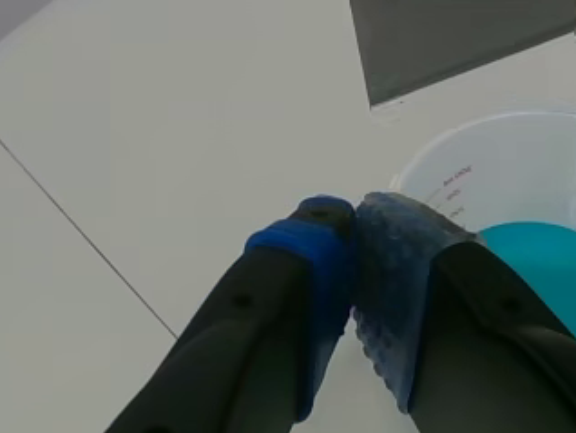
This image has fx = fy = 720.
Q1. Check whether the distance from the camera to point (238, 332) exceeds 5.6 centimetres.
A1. Yep

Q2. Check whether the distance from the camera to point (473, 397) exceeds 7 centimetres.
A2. Yep

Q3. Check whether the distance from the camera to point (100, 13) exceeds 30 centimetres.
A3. Yep

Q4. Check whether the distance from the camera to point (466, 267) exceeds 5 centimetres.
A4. Yep

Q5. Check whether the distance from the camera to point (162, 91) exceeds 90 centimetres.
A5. Nope

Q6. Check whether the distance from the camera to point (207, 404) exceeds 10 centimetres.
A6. Nope

